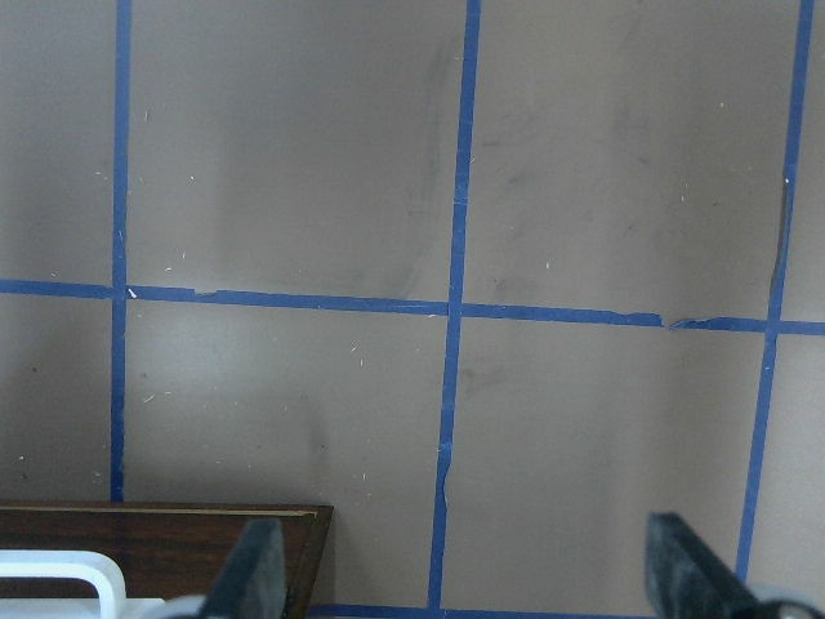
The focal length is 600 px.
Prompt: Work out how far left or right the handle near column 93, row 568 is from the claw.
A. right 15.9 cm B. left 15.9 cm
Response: B. left 15.9 cm

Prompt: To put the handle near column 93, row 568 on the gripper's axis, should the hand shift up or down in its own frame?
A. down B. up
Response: A. down

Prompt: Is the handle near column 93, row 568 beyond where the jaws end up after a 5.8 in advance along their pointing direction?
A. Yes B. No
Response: B. No

